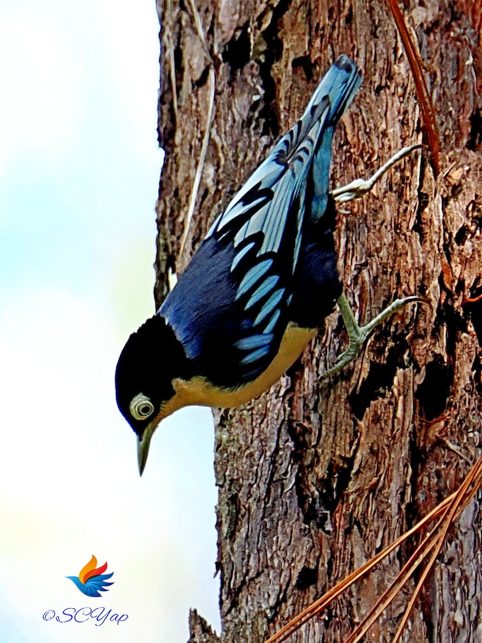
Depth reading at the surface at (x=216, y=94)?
0.350 m

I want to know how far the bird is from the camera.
0.295 m

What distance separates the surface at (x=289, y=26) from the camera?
0.339 m

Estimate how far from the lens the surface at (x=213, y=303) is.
0.293 m

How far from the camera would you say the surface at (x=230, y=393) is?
0.293 m

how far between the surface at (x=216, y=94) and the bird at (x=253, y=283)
0.085 m

